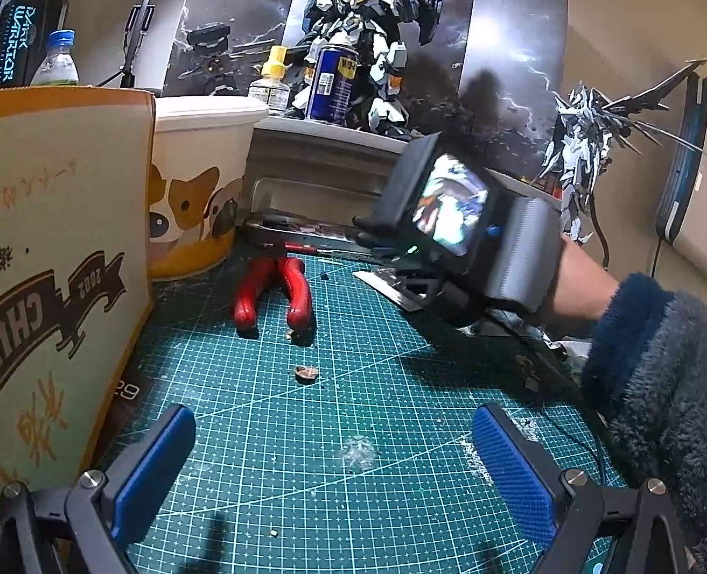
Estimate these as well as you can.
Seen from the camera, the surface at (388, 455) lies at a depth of 156 millimetres.
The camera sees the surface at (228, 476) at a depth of 124 millimetres.
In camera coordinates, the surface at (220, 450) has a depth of 136 millimetres.
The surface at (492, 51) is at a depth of 389 millimetres.
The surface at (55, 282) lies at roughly 83 millimetres from the camera.
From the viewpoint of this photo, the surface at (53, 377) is 80 millimetres away.
